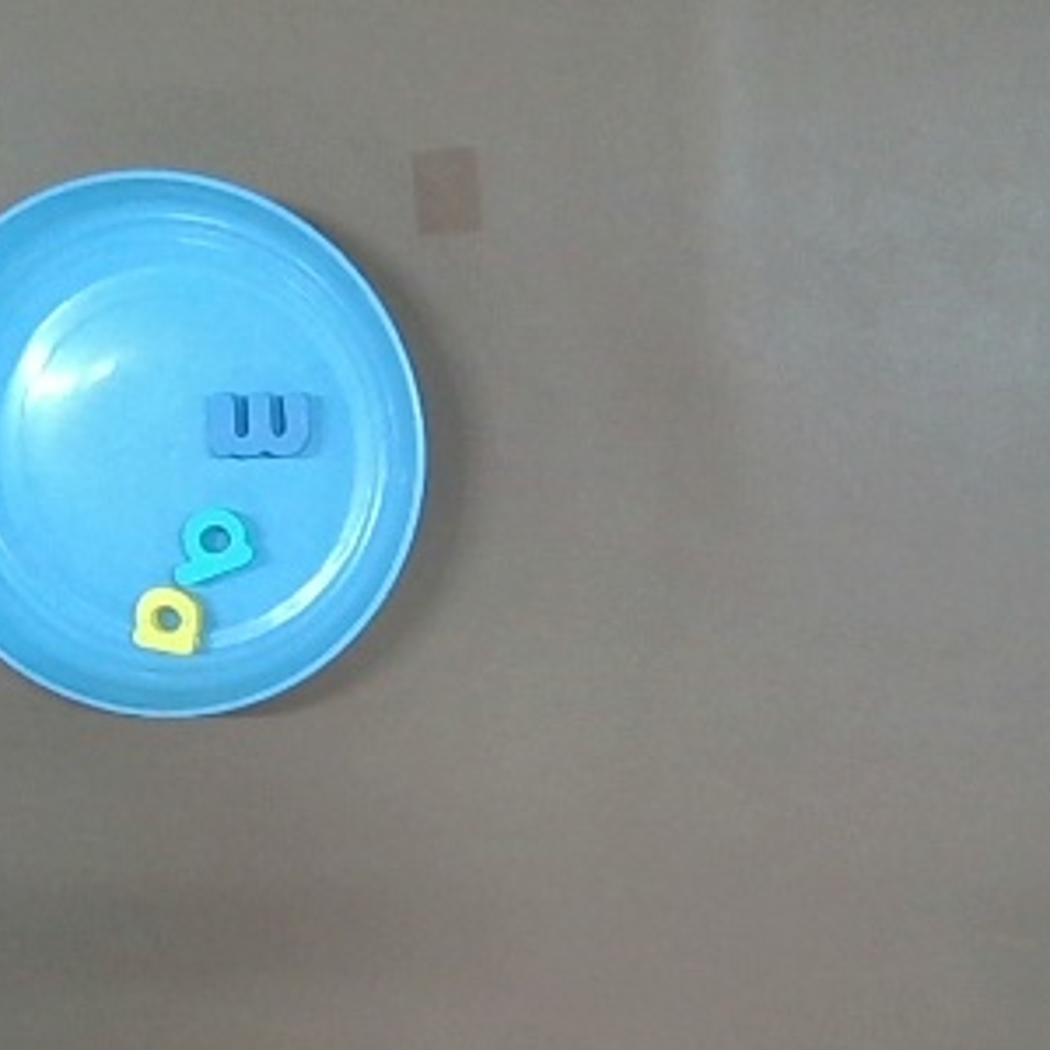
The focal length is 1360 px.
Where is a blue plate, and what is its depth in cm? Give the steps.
Position in the image: (155, 393)
Endpoints: (157, 173), (157, 715)
Span in pixels = 715 − 173 = 542 px
True span ≈ 19.8 cm
Distance from the camera = focal length × true span ÷ span in pixels = 1360 × 19.8 ÷ 542 = 49.7 cm
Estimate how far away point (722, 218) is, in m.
0.501
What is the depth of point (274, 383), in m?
0.511
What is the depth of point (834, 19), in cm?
48.7
